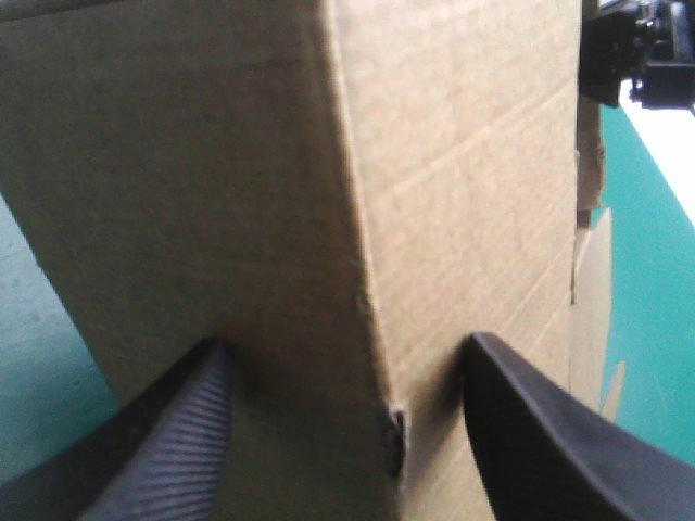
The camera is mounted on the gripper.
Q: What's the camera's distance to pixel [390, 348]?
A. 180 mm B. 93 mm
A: B. 93 mm
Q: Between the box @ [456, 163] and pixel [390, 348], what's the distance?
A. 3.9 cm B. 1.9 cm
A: A. 3.9 cm
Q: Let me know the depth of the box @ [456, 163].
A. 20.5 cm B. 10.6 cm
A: B. 10.6 cm
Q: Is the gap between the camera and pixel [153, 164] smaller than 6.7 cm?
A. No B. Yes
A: A. No
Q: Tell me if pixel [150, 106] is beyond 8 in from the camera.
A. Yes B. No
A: B. No
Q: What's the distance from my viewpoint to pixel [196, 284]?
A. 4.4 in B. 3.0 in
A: A. 4.4 in
